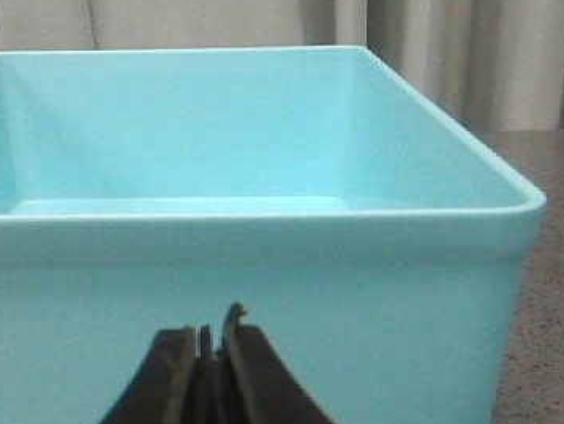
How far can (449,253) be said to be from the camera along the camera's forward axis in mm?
204

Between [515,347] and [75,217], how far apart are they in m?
0.214

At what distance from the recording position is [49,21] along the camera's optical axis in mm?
627

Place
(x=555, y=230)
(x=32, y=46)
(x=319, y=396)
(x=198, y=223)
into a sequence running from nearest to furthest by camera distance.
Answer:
1. (x=198, y=223)
2. (x=319, y=396)
3. (x=555, y=230)
4. (x=32, y=46)

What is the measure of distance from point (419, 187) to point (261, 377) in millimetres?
233

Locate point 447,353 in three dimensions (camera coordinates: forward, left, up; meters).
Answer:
(0.218, -0.045, -0.038)

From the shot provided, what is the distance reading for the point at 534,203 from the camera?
205 mm

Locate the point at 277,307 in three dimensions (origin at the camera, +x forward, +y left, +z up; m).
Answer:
(0.208, 0.001, -0.026)

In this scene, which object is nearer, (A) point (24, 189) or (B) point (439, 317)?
(B) point (439, 317)

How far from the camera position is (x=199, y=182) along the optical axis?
1.678 ft

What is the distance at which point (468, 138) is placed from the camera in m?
0.270

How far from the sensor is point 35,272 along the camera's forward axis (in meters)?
0.199

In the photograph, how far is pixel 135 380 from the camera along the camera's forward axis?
97mm

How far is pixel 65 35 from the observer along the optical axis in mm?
634

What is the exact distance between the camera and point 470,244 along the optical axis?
0.203m

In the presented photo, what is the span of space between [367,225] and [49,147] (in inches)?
13.73

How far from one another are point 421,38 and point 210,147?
0.904 ft

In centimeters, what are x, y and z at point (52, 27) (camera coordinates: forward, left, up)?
(62.9, 19.0, 15.3)

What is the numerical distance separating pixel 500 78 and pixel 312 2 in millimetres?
187

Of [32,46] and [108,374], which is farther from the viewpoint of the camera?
[32,46]

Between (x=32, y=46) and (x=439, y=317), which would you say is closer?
(x=439, y=317)

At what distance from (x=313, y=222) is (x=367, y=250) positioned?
16 millimetres

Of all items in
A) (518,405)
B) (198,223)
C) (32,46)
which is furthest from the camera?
(32,46)
